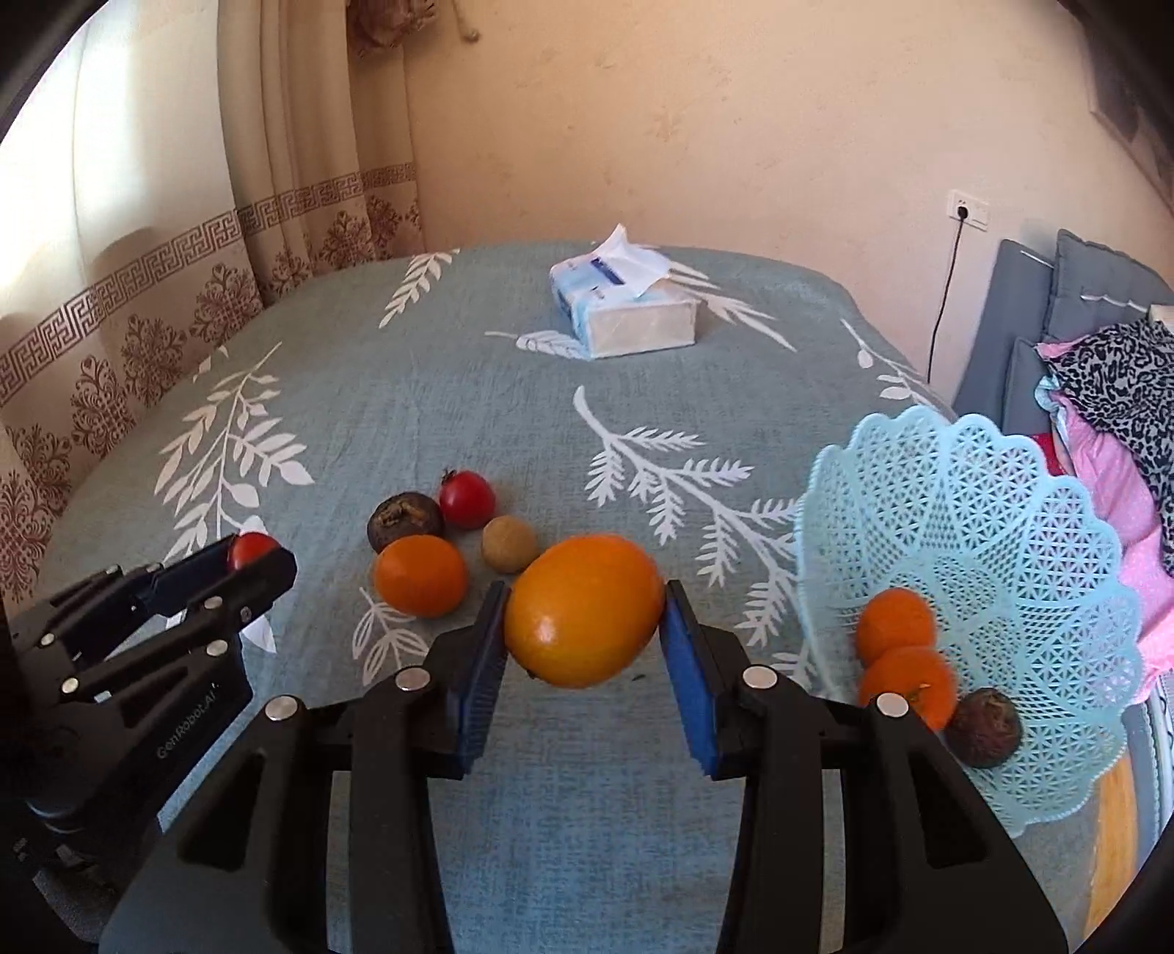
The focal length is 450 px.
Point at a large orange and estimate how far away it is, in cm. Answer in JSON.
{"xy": [585, 607], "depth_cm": 9.9}
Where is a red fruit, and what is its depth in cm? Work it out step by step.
Position in the image: (467, 498)
Edge pixels: (437, 499), (495, 501)
Size in the image = sqrt((495 - 437)**2 + (501 - 499)**2) = 58 px
Actual size ~ 3.0 cm
Distance = focal length * actual size / size in the image = 450 * 3.0 / 58 = 23.3 cm
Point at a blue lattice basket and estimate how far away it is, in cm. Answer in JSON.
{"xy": [947, 511], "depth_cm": 19.5}
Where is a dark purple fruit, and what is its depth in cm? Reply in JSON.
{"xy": [405, 514], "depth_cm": 21.0}
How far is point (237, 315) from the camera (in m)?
0.49
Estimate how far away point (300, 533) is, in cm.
22.9
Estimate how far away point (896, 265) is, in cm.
93.5
